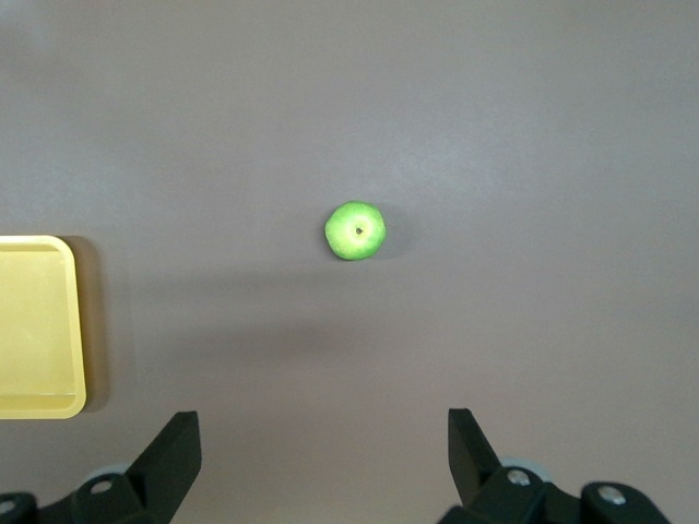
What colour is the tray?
Pale yellow
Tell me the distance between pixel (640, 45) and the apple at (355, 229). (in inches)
17.6 in
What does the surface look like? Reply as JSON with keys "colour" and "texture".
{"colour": "grey", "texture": "smooth"}
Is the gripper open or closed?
The gripper is open.
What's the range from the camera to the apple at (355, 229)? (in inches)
20.7 in
